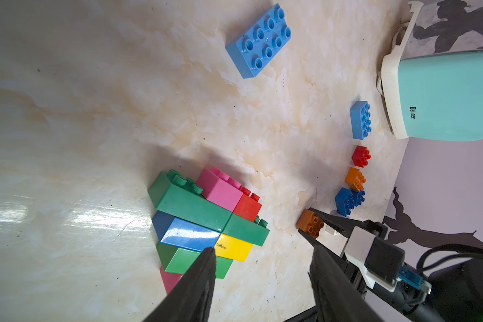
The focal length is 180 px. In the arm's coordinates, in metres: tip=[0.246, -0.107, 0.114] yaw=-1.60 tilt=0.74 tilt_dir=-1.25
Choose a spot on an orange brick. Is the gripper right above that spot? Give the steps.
Orange brick: at (311, 223)
Going straight down, the gripper lands at: (205, 206)
Error right in the image ≈ 0.174 m
Error up in the image ≈ -0.094 m
Image right, in the arm's axes = (cos(yaw), sin(yaw)) = (cos(-1.60), sin(-1.60)) = (-0.029, -1.000)
Image up, in the arm's axes = (-sin(yaw), cos(yaw)) = (1.000, -0.029)
Move = error right × image right + error up × image up = 0.174 × (-0.029, -1.000) + (-0.094) × (1.000, -0.029) = (-0.099, -0.171) m
Goal = tip + move = (0.246, -0.107) + (-0.099, -0.171) = (0.147, -0.278) m
Length of the move = √((-0.099)² + (-0.171)²) = 0.198 m
Lined up (within 0.02 m)? 0.198 ≥ 0.02, so no
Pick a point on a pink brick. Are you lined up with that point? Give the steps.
Pink brick: at (220, 187)
Going straight down, the gripper lands at: (205, 206)
Error right in the image ≈ 0.014 m
Error up in the image ≈ 0.011 m
Image right, in the arm's axes = (cos(yaw), sin(yaw)) = (cos(-1.60), sin(-1.60)) = (-0.029, -1.000)
Image up, in the arm's axes = (-sin(yaw), cos(yaw)) = (1.000, -0.029)
Move = error right × image right + error up × image up = 0.014 × (-0.029, -1.000) + 0.011 × (1.000, -0.029) = (0.011, -0.014) m
Goal = tip + move = (0.246, -0.107) + (0.011, -0.014) = (0.257, -0.121) m
Length of the move = √(0.011² + (-0.014)²) = 0.018 m
Lined up (within 0.02 m)? 0.018 < 0.02, so yes
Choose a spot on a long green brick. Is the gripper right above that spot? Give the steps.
Long green brick: at (174, 193)
Going straight down, the gripper lands at: (205, 206)
Error right in the image ≈ -0.023 m
Error up in the image ≈ 0.017 m
Image right, in the arm's axes = (cos(yaw), sin(yaw)) = (cos(-1.60), sin(-1.60)) = (-0.029, -1.000)
Image up, in the arm's axes = (-sin(yaw), cos(yaw)) = (1.000, -0.029)
Move = error right × image right + error up × image up = -0.023 × (-0.029, -1.000) + 0.017 × (1.000, -0.029) = (0.018, 0.023) m
Goal = tip + move = (0.246, -0.107) + (0.018, 0.023) = (0.264, -0.084) m
Length of the move = √(0.018² + 0.023²) = 0.029 m
Lined up (within 0.02 m)? 0.029 ≥ 0.02, so no
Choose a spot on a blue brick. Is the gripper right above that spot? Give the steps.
Blue brick: at (255, 48)
Going straight down, the gripper lands at: (205, 206)
Error right in the image ≈ 0.058 m
Error up in the image ≈ 0.121 m
Image right, in the arm's axes = (cos(yaw), sin(yaw)) = (cos(-1.60), sin(-1.60)) = (-0.029, -1.000)
Image up, in the arm's axes = (-sin(yaw), cos(yaw)) = (1.000, -0.029)
Move = error right × image right + error up × image up = 0.058 × (-0.029, -1.000) + 0.121 × (1.000, -0.029) = (0.119, -0.062) m
Goal = tip + move = (0.246, -0.107) + (0.119, -0.062) = (0.365, -0.169) m
Length of the move = √(0.119² + (-0.062)²) = 0.134 m
Lined up (within 0.02 m)? 0.134 ≥ 0.02, so no
